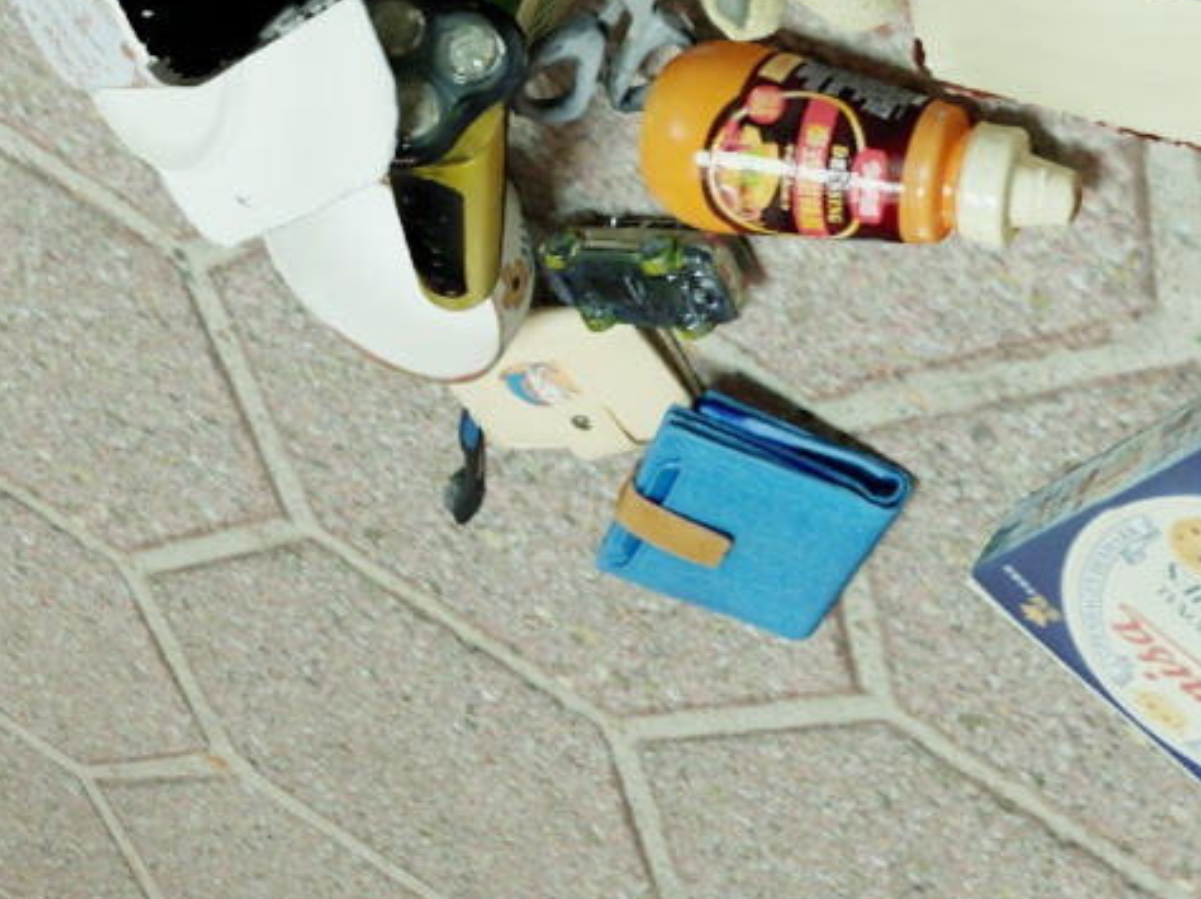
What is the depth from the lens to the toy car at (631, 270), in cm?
90.0
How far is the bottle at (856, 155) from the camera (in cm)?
78.6
